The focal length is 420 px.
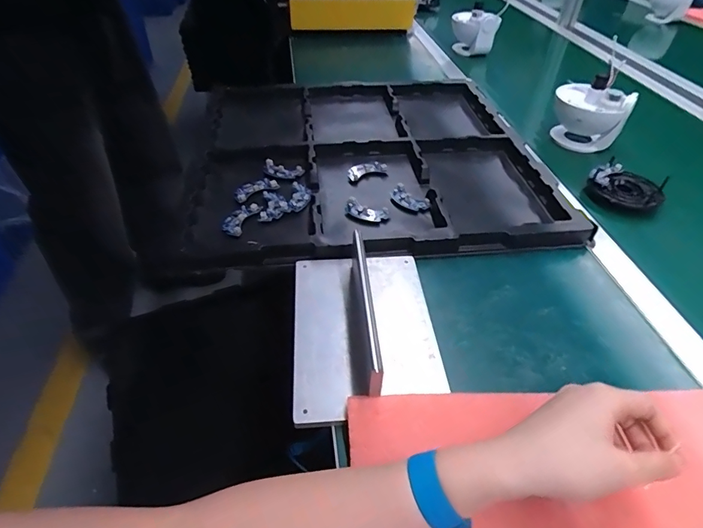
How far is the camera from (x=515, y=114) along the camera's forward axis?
1.493 meters

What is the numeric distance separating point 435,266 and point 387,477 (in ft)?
0.907

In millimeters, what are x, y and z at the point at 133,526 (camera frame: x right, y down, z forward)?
(-133, 160, 260)

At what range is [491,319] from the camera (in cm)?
45.6

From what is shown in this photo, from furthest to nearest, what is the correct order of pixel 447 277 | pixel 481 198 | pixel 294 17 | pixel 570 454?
1. pixel 294 17
2. pixel 481 198
3. pixel 447 277
4. pixel 570 454

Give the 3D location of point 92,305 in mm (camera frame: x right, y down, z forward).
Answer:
(-785, 127, 1291)

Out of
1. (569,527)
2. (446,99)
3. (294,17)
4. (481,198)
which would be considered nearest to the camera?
(569,527)

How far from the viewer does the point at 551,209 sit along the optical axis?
1.937 ft

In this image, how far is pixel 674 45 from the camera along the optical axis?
1.392 m

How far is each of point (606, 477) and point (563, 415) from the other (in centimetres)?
4.0

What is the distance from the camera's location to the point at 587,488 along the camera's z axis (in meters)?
0.255

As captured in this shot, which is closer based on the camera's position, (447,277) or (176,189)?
(447,277)

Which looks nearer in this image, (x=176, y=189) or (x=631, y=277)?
(x=631, y=277)

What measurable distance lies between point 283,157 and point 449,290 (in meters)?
0.343

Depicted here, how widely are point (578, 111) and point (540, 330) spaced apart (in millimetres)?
431

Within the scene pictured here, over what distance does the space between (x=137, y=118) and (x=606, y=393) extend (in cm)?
107.9

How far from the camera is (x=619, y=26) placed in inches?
67.80

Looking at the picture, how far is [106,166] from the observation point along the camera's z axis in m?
0.935

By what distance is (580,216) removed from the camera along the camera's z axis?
1.811 feet

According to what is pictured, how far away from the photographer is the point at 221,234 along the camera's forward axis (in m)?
0.563

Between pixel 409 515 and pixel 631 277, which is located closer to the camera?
pixel 409 515

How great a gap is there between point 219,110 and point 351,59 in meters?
0.403

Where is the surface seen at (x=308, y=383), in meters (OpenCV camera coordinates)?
(-0.040, 0.110, 0.389)
